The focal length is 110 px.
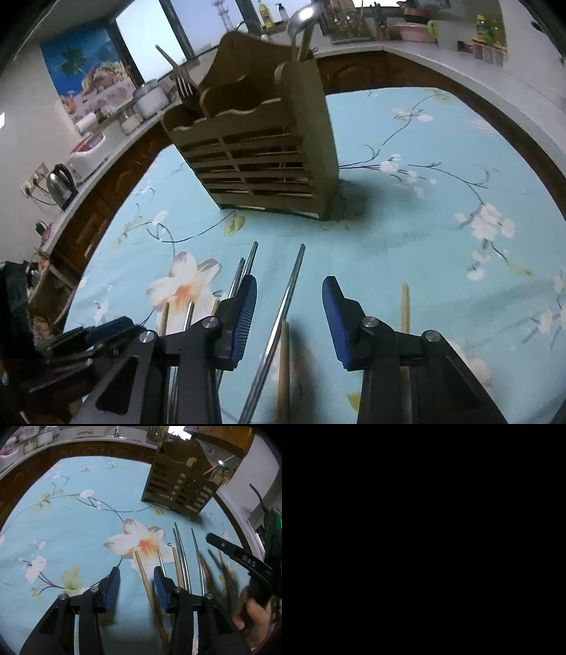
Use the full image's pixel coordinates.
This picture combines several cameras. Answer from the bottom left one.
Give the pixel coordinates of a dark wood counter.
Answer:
(79,449)

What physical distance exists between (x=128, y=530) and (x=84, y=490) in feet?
0.479

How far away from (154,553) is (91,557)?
0.094 meters

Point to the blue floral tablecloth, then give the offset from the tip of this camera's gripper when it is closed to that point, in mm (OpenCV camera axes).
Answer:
[70, 524], offset (-107, -62, 25)

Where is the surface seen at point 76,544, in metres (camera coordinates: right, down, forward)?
(-0.086, 0.004, 0.141)

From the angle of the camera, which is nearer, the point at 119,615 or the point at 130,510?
the point at 119,615

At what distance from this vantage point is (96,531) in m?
0.162

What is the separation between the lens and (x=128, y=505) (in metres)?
0.213

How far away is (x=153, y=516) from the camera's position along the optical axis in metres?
0.214

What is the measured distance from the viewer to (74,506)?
17.8 centimetres

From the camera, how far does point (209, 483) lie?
156 mm

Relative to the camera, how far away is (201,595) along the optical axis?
14.4 centimetres

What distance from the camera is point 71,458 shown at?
0.318m

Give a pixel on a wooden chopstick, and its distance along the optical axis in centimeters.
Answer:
[150,593], 13.1 centimeters

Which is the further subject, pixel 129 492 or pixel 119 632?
pixel 129 492

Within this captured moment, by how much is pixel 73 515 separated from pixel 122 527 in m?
0.091

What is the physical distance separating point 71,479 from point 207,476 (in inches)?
13.81

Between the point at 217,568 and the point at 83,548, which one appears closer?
the point at 83,548

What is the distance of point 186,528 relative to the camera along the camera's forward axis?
22.2 centimetres

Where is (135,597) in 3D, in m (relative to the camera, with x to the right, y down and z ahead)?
(0.000, 0.070, 0.125)
